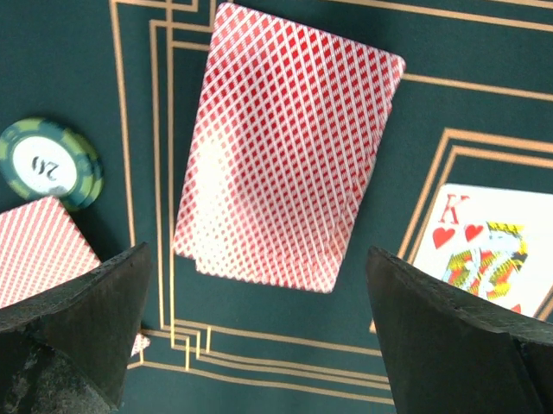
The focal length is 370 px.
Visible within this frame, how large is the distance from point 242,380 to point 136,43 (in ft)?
0.61

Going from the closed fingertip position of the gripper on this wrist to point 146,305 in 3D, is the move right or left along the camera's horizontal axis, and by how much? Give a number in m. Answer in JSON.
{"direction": "left", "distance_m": 0.061}

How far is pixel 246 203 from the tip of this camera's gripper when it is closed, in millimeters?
21

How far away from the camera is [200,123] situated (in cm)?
13.4

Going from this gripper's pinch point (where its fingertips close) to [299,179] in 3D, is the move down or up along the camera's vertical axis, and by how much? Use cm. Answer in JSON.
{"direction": "up", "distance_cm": 2.9}

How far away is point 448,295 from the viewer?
0.10 meters

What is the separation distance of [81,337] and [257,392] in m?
0.16

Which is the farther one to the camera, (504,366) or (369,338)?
(369,338)

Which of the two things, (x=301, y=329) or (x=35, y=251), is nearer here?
(x=35, y=251)

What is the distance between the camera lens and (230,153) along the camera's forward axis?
0.14 metres

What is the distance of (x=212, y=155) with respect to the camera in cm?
14.0

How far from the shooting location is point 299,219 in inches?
5.97

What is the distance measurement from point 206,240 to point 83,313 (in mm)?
74

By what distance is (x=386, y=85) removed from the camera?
125mm

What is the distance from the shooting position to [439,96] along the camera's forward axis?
0.13 metres

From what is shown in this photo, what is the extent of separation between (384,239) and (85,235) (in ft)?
0.45

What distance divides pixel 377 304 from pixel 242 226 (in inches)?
2.38

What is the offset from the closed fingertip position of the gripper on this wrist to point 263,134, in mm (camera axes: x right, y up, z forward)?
(2, 45, -13)

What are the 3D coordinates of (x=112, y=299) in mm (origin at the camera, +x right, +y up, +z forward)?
(-47, -27, 106)

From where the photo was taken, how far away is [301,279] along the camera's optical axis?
167 millimetres

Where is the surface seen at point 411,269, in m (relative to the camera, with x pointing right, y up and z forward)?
(0.043, -0.020, 0.119)

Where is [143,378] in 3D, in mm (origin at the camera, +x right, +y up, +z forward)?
(-82, -106, 225)

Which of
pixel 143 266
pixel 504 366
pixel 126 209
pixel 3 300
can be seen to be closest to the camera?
pixel 504 366

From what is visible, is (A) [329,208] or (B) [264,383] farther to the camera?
(B) [264,383]

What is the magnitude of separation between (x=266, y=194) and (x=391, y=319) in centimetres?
6.4

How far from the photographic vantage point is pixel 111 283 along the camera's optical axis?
105mm

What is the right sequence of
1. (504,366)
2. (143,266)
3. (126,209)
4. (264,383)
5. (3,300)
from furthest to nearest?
(264,383) → (3,300) → (126,209) → (143,266) → (504,366)
